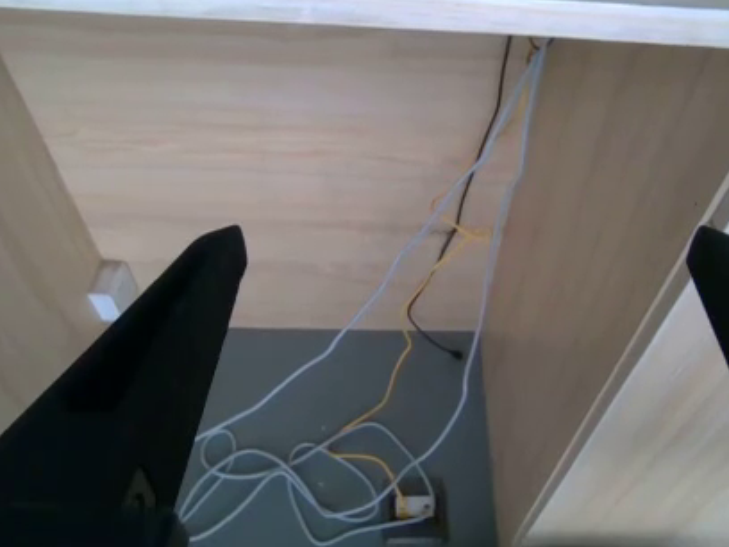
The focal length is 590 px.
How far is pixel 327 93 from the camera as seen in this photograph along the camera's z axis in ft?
2.994

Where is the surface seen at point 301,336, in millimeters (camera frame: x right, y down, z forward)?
(-132, 143, 1358)

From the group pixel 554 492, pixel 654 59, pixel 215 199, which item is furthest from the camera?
pixel 215 199

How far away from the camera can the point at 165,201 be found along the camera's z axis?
3.615 feet

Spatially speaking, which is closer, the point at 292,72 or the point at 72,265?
the point at 292,72

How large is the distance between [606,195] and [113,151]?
793 mm

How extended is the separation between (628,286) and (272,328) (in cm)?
95.0

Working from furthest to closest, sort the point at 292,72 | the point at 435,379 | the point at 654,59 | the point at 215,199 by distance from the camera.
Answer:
the point at 435,379, the point at 215,199, the point at 292,72, the point at 654,59

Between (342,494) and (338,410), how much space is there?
6.65 inches

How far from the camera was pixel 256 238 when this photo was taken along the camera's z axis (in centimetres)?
116.1

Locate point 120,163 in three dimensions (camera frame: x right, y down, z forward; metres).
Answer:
(-0.399, -0.182, 1.045)

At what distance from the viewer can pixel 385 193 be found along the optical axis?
104.9cm

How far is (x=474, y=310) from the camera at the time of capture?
1264mm

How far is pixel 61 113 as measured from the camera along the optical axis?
0.978 metres

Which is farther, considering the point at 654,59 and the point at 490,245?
the point at 490,245

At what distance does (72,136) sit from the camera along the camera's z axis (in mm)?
1009

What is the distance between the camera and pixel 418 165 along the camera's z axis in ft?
3.262

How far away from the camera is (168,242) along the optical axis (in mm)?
1178

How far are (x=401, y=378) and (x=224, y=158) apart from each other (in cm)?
57.6

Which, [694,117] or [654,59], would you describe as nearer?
[694,117]

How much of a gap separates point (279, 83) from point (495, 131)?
1.096ft

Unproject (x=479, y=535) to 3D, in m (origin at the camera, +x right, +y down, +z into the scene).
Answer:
(0.215, 0.479, 1.078)

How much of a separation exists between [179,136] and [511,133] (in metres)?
0.529
